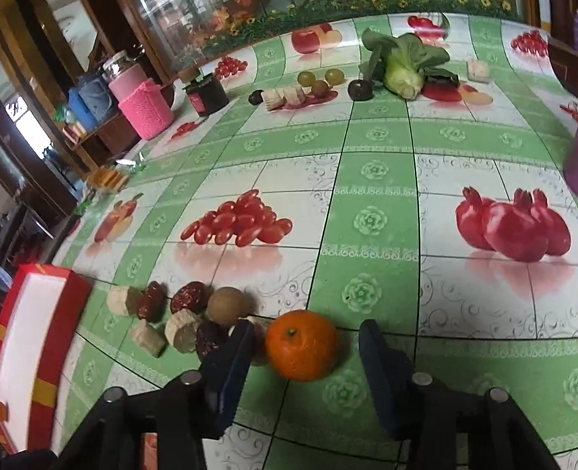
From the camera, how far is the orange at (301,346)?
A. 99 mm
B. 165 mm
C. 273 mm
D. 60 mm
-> A
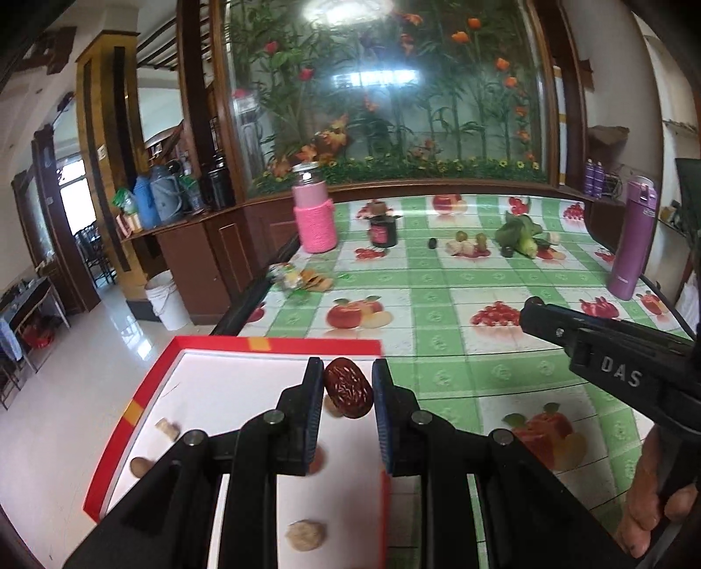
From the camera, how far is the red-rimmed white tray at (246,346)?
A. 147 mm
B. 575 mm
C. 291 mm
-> C
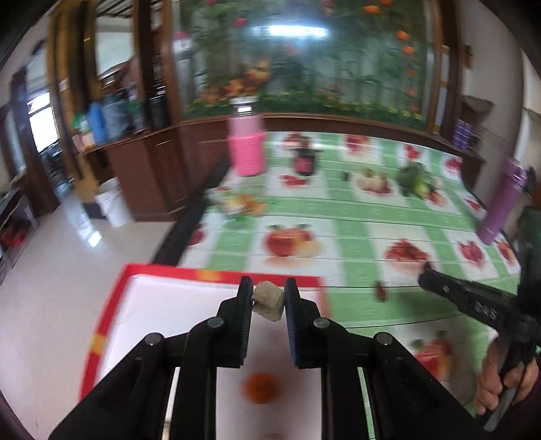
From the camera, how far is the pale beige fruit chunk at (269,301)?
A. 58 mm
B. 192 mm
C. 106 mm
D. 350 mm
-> C
